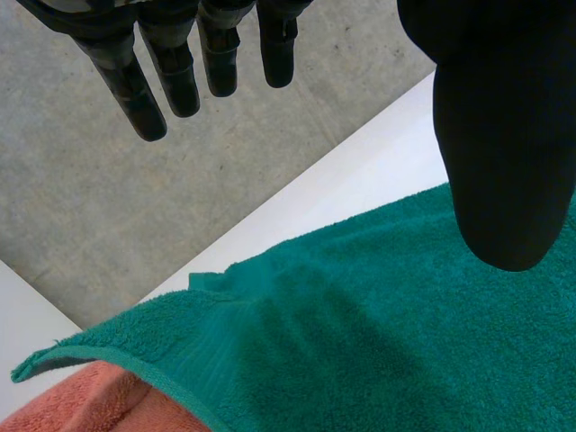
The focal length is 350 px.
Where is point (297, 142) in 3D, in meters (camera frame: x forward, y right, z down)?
(0.671, 0.016, -0.145)

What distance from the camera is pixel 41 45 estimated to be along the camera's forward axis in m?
0.510

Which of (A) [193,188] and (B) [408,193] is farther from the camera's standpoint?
(A) [193,188]

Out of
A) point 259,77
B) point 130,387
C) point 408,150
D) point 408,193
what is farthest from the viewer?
point 259,77

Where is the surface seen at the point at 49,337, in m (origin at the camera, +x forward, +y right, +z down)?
(0.503, -0.345, 0.171)

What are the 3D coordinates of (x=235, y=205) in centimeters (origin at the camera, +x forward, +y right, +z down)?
(65.5, -9.9, -2.5)

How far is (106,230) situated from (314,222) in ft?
1.191

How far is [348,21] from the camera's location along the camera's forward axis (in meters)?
0.656

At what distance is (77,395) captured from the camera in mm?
226

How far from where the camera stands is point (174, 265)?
0.638 m

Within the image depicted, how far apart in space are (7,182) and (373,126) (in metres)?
0.608

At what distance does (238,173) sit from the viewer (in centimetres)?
64.5

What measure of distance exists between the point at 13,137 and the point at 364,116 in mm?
597

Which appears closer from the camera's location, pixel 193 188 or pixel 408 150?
pixel 408 150

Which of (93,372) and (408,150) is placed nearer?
(93,372)

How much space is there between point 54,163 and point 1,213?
4.28 inches

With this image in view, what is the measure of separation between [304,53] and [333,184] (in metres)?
0.277

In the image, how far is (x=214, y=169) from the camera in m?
0.629

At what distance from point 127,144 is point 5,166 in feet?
0.568

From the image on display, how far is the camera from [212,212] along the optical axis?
0.643 metres

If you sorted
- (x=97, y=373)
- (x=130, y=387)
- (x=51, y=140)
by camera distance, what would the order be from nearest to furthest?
1. (x=130, y=387)
2. (x=97, y=373)
3. (x=51, y=140)

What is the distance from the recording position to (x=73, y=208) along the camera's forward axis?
1.857 ft

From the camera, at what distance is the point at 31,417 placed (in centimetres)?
22.6
